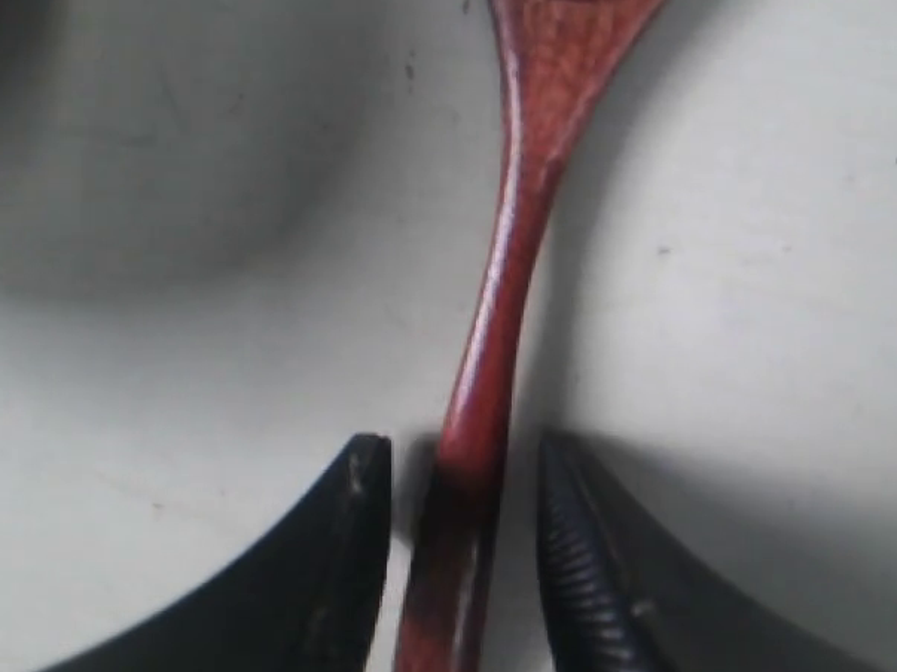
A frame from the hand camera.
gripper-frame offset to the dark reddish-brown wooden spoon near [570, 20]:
1 cm to the right, 7 cm up and 1 cm forward.
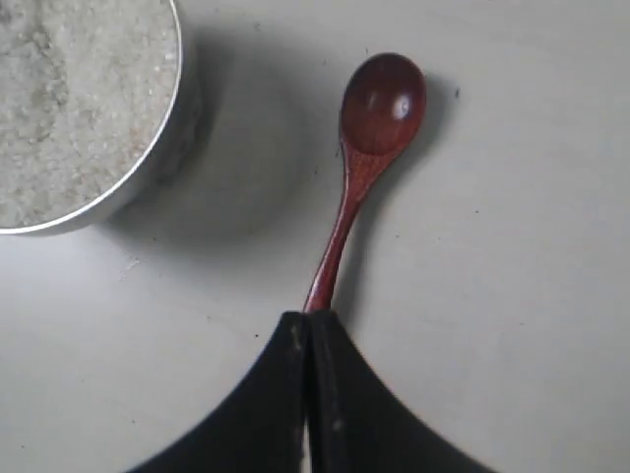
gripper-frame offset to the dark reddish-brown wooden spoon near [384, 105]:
4 cm to the right, 4 cm up and 14 cm forward.
